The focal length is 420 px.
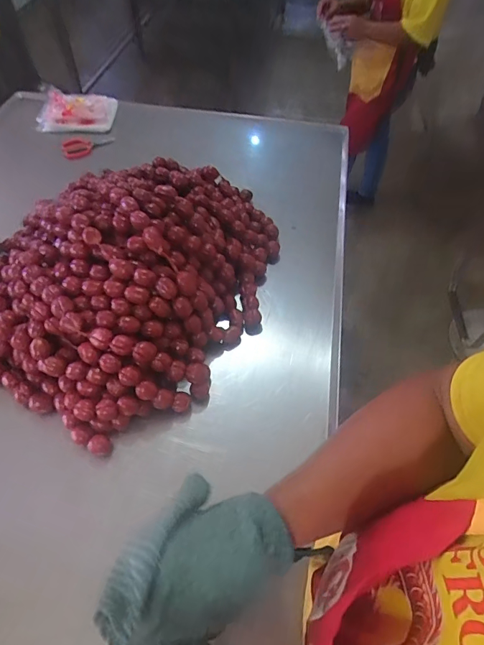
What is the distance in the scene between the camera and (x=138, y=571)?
0.311 m

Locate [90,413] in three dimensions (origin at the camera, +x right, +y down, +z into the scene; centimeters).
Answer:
(-24.9, 14.9, 69.1)

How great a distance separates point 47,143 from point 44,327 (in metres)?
0.750

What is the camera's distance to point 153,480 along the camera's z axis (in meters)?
0.675

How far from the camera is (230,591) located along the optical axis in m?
0.333

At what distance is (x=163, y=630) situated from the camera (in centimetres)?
29.4

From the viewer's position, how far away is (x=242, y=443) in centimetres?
75.4

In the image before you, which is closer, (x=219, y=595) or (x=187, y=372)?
(x=219, y=595)

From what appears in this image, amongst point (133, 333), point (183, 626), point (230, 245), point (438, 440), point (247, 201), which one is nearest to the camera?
point (183, 626)

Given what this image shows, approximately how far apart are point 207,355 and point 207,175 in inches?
18.63

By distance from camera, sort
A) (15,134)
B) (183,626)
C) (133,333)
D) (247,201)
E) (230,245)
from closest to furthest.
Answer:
1. (183,626)
2. (133,333)
3. (230,245)
4. (247,201)
5. (15,134)

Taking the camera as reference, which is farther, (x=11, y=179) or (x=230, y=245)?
(x=11, y=179)

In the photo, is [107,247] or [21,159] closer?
[107,247]

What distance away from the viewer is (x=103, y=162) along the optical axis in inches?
50.70

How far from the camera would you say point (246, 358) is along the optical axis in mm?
847

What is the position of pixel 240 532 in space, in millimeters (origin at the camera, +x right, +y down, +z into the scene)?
(-1, 178, 357)

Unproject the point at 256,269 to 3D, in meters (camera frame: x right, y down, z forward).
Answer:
(0.032, -0.114, 0.911)

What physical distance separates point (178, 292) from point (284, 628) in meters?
0.533

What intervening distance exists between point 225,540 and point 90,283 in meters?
0.525

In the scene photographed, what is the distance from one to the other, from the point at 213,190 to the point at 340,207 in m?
1.038

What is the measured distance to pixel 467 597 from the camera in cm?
26.3

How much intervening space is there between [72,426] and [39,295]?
0.766 ft

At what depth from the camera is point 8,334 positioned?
2.394ft
